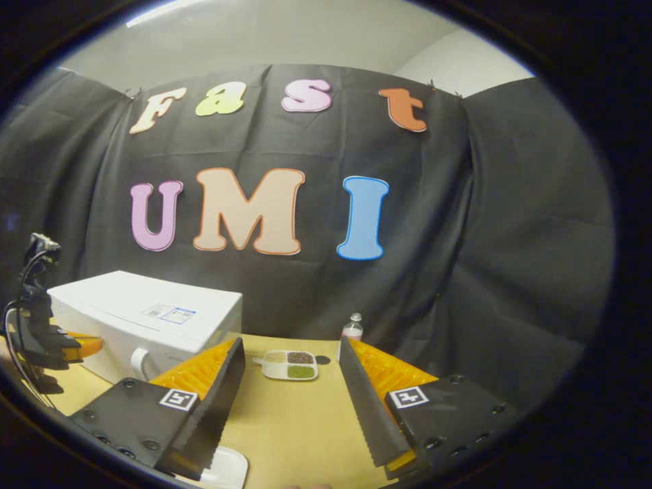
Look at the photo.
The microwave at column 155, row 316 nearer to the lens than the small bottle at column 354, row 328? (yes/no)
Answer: yes
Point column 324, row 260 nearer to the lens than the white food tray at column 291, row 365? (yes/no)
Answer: no
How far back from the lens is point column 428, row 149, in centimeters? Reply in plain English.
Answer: Measured from the camera, point column 428, row 149 is 72.0 cm away.
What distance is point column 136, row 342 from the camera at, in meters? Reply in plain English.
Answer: The camera is separated from point column 136, row 342 by 0.207 m.
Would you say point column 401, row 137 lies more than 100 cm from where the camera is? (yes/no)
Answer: no
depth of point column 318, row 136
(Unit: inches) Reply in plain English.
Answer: From where the picture was taken, point column 318, row 136 is about 27.2 in away.
